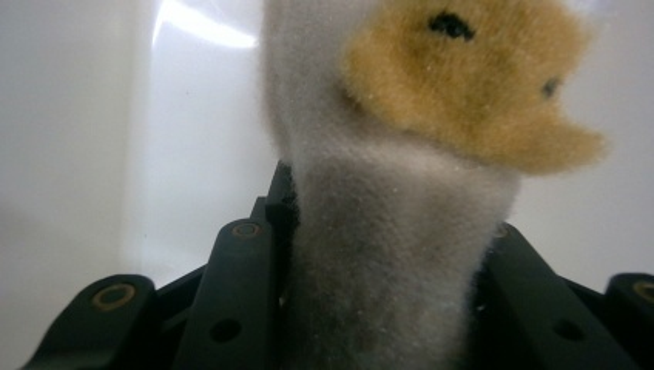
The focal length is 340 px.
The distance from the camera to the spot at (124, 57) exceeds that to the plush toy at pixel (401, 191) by 88mm.
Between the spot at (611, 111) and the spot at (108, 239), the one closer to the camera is the spot at (108, 239).
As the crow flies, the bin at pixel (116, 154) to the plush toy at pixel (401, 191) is 140mm.
